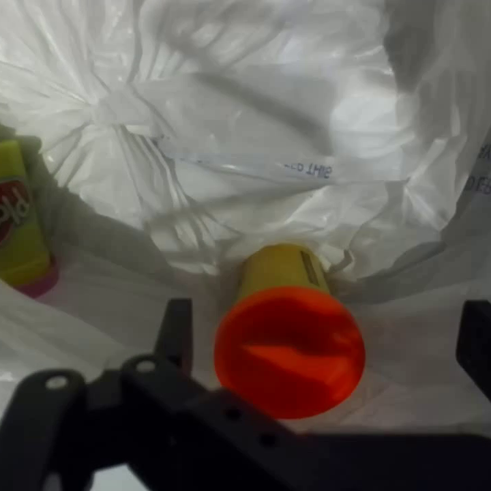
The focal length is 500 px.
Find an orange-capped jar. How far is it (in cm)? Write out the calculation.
Position in the image: (288, 348)
Opposite edges: (230, 308), (364, 363)
Span in pixels = sqrt((364 - 230)^2 + (363 - 308)^2) = 145 px
True span ≈ 4.7 cm
Depth = focal length * true span / span in pixels = 500 * 4.7 / 145 = 16.2 cm
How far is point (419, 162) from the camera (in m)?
0.18
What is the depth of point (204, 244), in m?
0.20
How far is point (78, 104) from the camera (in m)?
0.18
